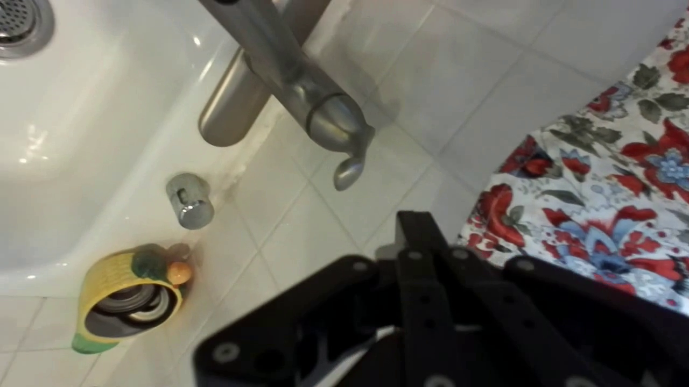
I'm about to grab the metal cap at <193, 206>. How wide is it, in inches? Leave out the unit.

1.8

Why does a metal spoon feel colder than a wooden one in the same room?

Metal conducts heat away from your hand faster than wood does, so it feels colder even at the same temperature.

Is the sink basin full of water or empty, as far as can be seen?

It looks empty.

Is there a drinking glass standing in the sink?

No, there is no drinking glass in the visible part of the sink.

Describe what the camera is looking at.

The camera looks down at a white sink with a brushed metal faucet, set beside a white tiled counter. A small metal cylinder and a yellow ceramic holder with colourful decorations sit near the sink's edge, and a red and blue floral cloth lies to the right. Part of a black gripper shows at the bottom.

